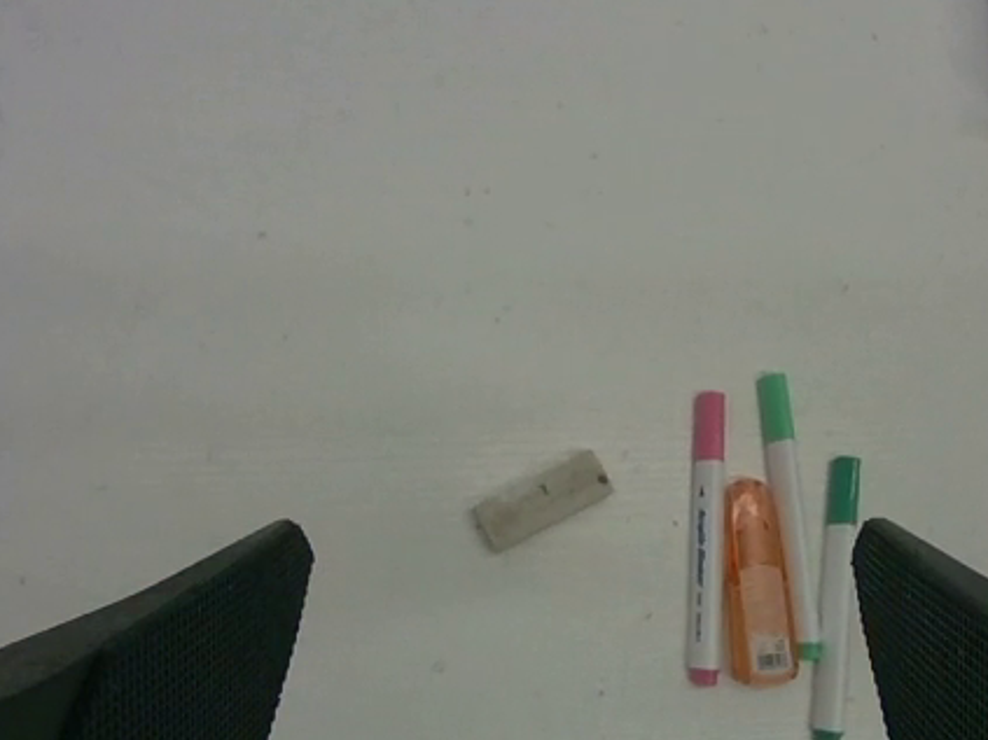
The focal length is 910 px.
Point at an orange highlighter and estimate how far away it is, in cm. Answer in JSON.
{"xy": [760, 624], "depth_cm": 37.0}
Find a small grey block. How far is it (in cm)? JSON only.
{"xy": [552, 496], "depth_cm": 36.7}
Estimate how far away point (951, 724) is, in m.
0.110
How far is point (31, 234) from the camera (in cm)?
35.3
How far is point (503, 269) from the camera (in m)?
0.391
